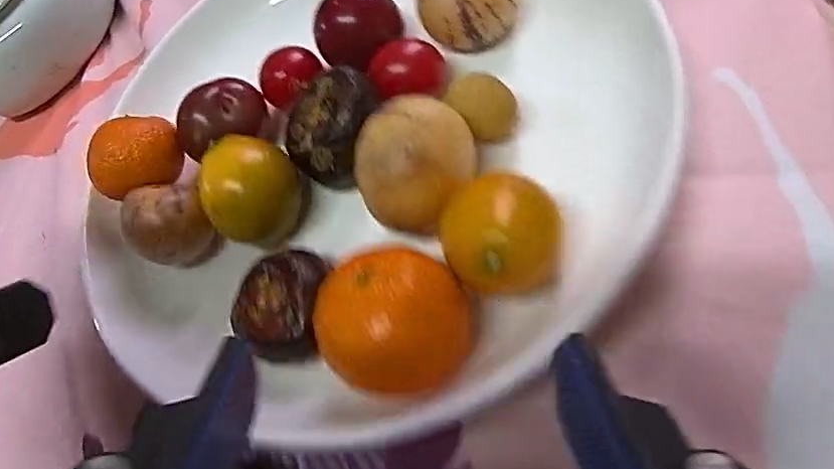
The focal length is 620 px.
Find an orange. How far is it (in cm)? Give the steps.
Location: (392, 322)
Edges: (313, 320), (471, 320)
Size in pixels = 471 − 313 = 158 px
Actual size ≈ 4.7 cm
Depth = focal length × actual size ÷ size in pixels = 620 × 4.7 ÷ 158 = 18.4 cm
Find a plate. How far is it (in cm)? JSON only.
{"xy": [588, 58], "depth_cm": 23.5}
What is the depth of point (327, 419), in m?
0.18
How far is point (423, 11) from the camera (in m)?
0.25
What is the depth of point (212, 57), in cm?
30.4
